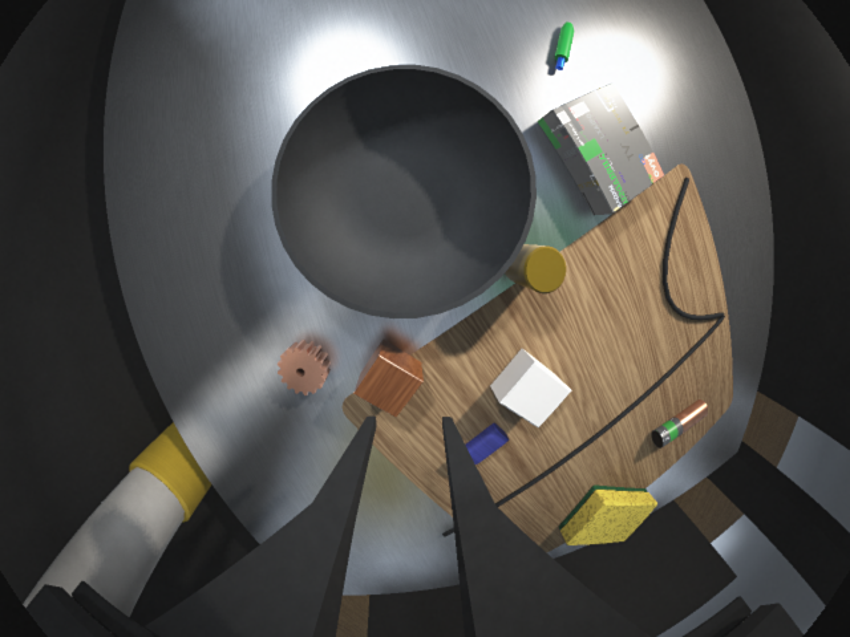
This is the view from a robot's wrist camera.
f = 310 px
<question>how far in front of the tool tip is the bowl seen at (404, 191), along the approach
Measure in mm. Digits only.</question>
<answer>74</answer>
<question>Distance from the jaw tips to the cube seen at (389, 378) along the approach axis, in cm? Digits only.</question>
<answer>5.4</answer>
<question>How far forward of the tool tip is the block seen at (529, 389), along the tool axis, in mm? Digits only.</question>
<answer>61</answer>
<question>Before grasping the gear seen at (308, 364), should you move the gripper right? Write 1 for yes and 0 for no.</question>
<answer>0</answer>
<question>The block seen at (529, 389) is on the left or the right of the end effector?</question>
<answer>right</answer>
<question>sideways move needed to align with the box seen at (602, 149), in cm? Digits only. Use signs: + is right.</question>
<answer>11.5</answer>
